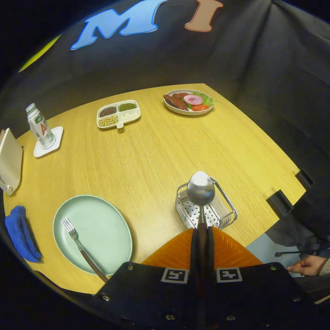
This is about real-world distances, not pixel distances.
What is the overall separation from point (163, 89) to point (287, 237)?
173.0 centimetres

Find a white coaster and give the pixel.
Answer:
(58, 133)

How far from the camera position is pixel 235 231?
263 millimetres

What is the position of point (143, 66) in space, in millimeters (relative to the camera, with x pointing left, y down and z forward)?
(138, -497, 516)

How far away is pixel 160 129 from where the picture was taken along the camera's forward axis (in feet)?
1.537

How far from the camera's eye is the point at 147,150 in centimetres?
41.4

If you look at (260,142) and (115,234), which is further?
(260,142)

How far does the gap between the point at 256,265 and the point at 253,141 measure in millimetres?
511

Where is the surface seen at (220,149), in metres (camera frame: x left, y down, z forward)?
(-0.167, -0.055, 0.424)

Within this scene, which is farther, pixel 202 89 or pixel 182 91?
pixel 202 89

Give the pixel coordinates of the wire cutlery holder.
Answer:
(209, 208)

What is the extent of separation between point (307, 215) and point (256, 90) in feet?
3.434

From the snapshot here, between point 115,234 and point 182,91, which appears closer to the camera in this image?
point 115,234

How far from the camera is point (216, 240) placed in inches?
4.22

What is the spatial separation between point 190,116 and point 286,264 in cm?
159.6

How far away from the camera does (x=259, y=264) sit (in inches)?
2.29

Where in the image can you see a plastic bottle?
[40,126]

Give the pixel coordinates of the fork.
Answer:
[79,245]

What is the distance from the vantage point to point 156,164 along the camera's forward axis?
0.385m

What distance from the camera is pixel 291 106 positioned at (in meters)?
0.417

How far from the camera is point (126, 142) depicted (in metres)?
0.430
